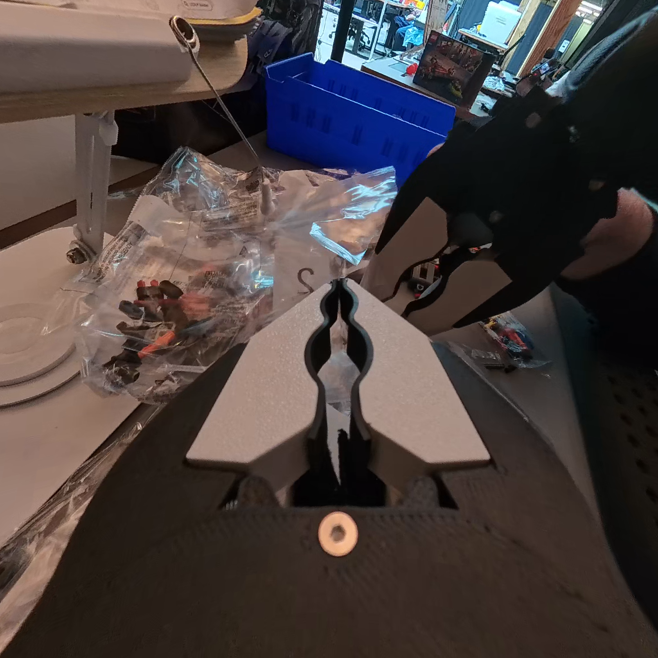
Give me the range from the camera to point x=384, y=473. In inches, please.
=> 3.0 inches
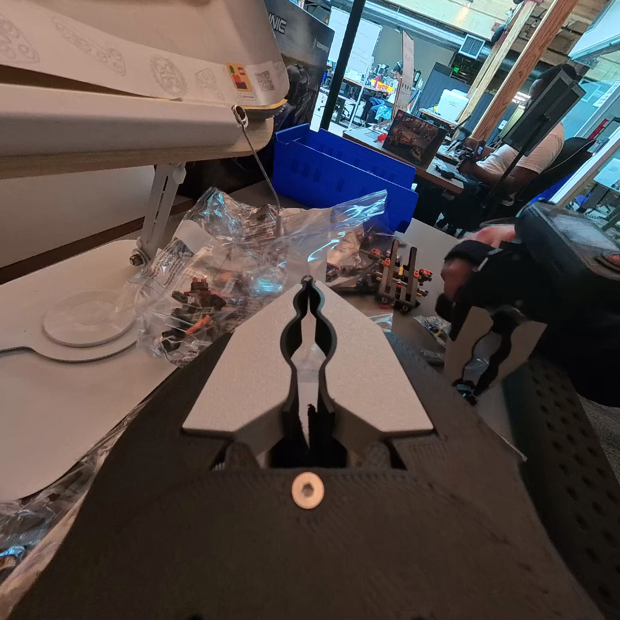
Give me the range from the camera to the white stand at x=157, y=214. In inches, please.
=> 8.9 inches
